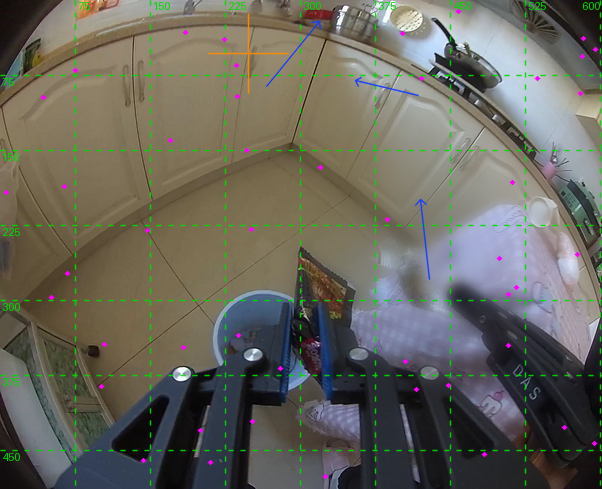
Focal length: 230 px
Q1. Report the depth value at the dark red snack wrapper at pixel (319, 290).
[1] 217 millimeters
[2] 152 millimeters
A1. 2

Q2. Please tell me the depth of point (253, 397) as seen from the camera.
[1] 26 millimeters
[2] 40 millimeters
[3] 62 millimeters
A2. 3

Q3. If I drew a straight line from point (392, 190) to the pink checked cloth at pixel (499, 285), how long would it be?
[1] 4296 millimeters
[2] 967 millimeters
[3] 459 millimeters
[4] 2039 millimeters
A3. 2

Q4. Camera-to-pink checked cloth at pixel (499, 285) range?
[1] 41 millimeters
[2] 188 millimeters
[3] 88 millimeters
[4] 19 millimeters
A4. 2

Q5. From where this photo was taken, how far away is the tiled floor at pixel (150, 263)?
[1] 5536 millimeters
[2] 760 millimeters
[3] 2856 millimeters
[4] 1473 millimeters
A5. 2

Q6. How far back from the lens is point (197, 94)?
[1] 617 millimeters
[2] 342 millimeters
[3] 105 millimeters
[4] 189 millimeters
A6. 1

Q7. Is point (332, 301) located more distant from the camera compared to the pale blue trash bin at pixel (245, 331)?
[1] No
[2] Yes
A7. 1

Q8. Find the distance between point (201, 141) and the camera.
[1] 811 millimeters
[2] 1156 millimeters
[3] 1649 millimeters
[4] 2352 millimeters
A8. 1

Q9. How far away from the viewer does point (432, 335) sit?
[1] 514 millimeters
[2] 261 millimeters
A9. 2

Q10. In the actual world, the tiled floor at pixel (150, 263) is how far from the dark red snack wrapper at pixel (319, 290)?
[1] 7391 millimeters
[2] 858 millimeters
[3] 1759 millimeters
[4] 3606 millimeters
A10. 2

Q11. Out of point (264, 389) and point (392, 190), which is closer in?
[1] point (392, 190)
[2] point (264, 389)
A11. 2

